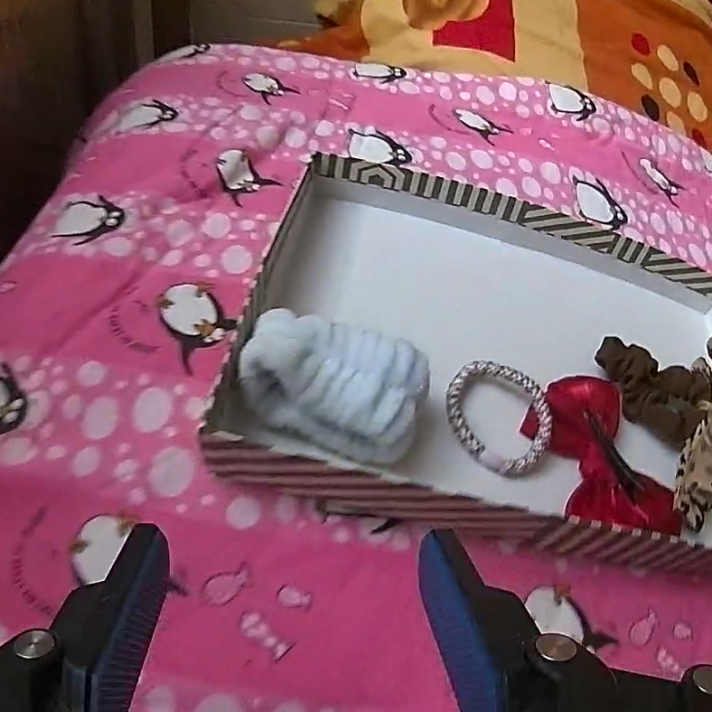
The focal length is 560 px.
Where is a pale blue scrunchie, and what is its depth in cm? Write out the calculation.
Location: (341, 385)
Edges: (238, 355), (417, 412)
Span in the image = √((417 - 238)² + (412 - 355)²) = 188 px
True span ≈ 7.9 cm
Distance from the camera = focal length × true span / span in the image = 560 × 7.9 / 188 = 23.5 cm
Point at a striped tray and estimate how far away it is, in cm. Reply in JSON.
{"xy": [240, 458], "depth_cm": 22.1}
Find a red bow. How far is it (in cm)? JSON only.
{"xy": [612, 491], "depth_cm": 23.3}
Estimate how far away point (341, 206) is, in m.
0.36
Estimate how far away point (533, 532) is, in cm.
21.5
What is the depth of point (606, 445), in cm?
24.2
